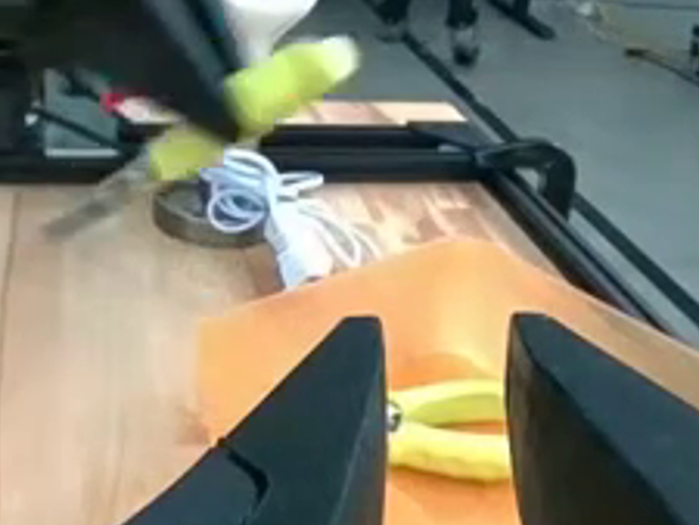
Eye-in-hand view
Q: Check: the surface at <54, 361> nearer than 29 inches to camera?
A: yes
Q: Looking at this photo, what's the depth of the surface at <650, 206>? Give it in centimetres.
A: 286.5 centimetres from the camera.
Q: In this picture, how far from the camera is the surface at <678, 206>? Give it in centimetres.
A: It's about 288.7 centimetres away.
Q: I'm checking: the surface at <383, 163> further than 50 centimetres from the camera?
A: yes
